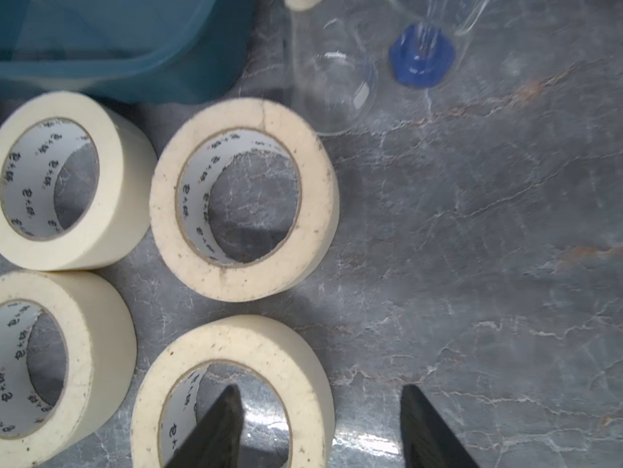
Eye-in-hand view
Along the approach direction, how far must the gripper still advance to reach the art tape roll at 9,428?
6.4 centimeters
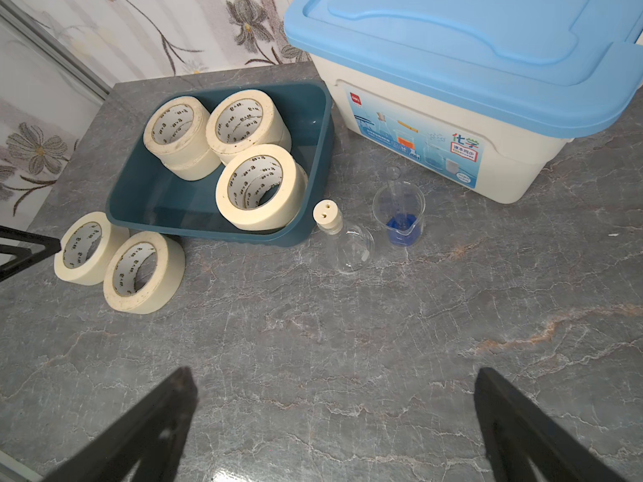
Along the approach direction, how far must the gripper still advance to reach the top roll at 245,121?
41.7 centimeters
